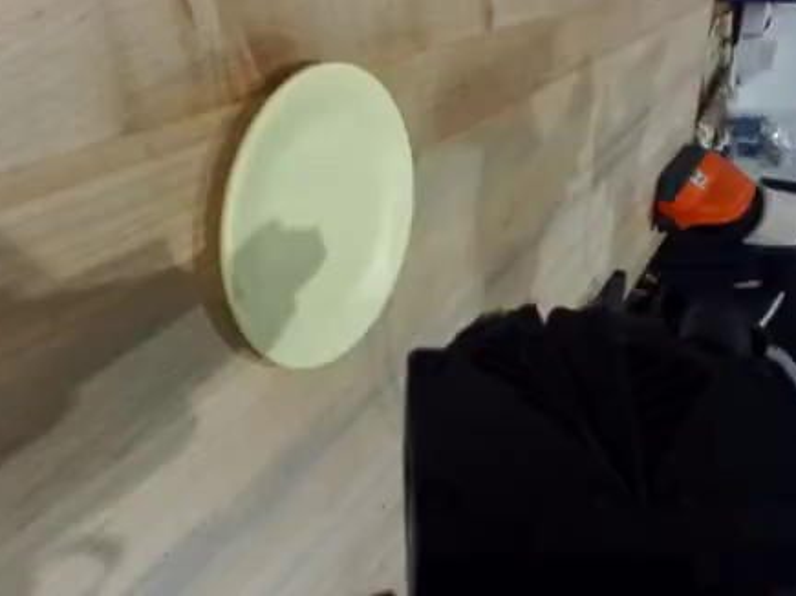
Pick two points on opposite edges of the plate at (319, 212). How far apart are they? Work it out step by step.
Real span ≈ 11.5 cm
Edge pixels: (299, 368), (334, 62)
Apparent span = √((334 − 299)² + (368 − 62)²) = 308 px
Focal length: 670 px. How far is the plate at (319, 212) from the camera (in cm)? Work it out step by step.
Distance = focal length × real span ÷ apparent span = 670 × 11.5 ÷ 308 = 25.0 cm
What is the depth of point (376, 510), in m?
0.35
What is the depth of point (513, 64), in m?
0.39
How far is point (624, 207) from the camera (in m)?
0.72
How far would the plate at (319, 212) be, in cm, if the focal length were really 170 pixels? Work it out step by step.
Distance = focal length × real span ÷ apparent span = 170 × 11.5 ÷ 308 = 6.3 cm
